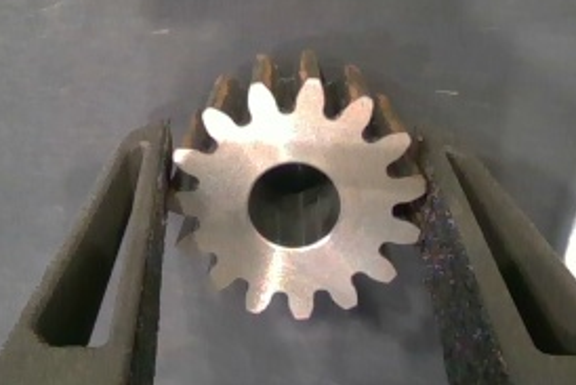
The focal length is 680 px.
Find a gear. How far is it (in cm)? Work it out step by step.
Position in the image: (295, 198)
Opposite edges: (196, 247), (400, 124)
Size in pixels = √((400 − 196)² + (247 − 124)²) = 238 px
Physical size ≈ 4.1 cm
Depth = focal length × physical size ÷ size in pixels = 680 × 4.1 ÷ 238 = 11.7 cm
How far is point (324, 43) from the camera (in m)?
0.13
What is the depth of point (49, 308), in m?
0.08
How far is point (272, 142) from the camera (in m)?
0.11
